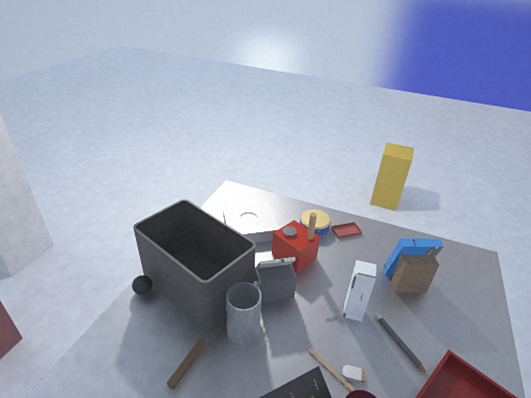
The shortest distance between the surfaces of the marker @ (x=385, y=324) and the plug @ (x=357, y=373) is 9.8 cm.
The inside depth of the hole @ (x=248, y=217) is 0.4 cm.
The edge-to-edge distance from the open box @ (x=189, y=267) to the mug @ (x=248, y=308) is 0.8 cm.
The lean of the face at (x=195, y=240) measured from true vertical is 0°.
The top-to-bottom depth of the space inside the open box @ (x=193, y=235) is 14.6 cm.
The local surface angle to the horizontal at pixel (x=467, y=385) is 0°.
